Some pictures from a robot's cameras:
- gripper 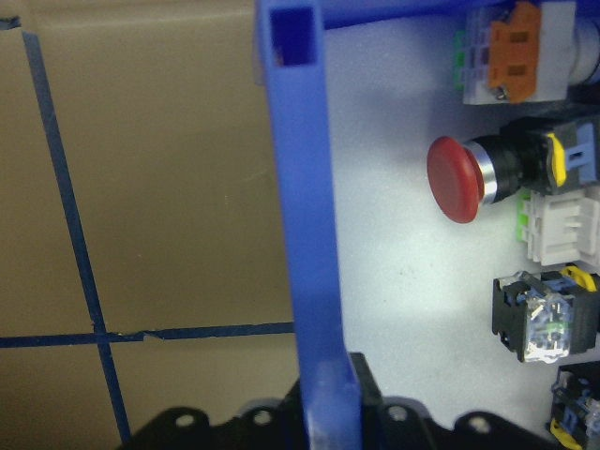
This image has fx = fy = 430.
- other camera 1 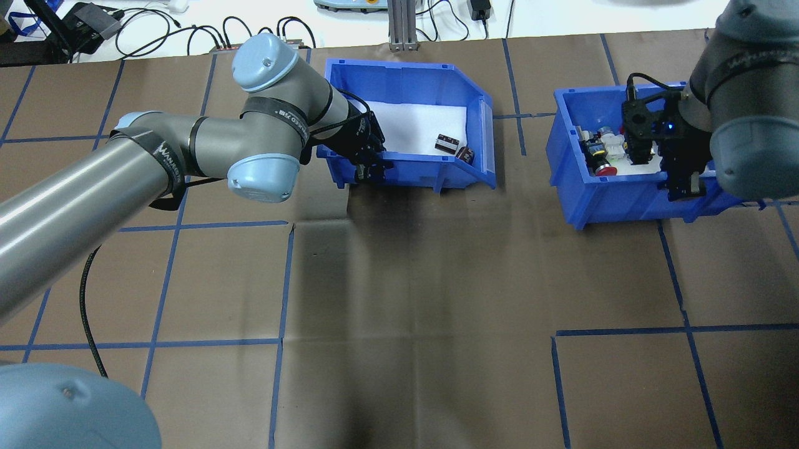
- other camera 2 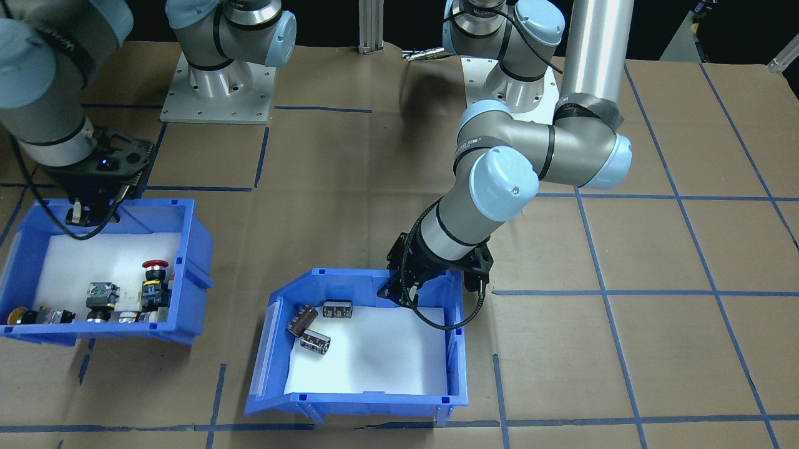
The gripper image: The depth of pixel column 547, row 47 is 0.153 m.
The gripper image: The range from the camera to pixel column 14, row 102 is 0.300 m.
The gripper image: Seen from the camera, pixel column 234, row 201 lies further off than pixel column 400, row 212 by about 0.119 m.
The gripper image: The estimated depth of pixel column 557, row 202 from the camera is 0.180 m.
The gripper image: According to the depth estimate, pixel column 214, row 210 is 0.323 m from the camera.
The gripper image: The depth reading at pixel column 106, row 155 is 0.311 m.
